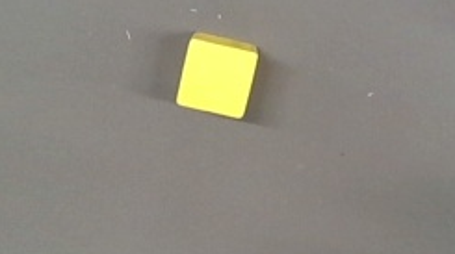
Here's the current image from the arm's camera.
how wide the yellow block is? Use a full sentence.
The yellow block measures 4.9 cm across.
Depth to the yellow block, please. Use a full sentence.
The depth of the yellow block is 51.0 cm.
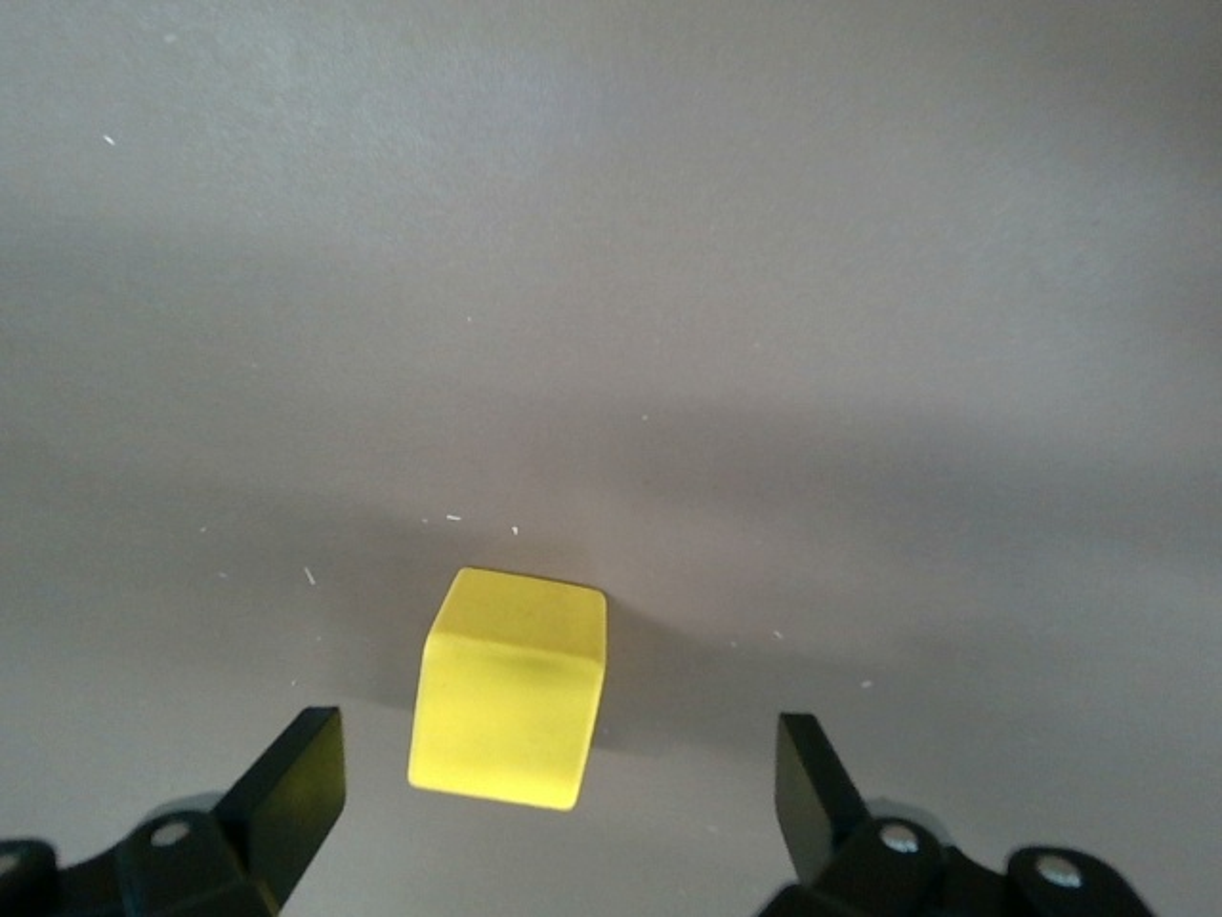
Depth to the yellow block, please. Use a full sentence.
The depth of the yellow block is 20.5 cm.
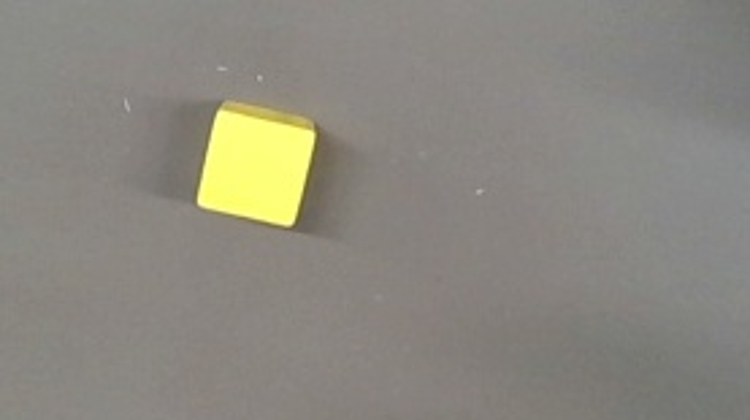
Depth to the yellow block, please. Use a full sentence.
The depth of the yellow block is 51.1 cm.
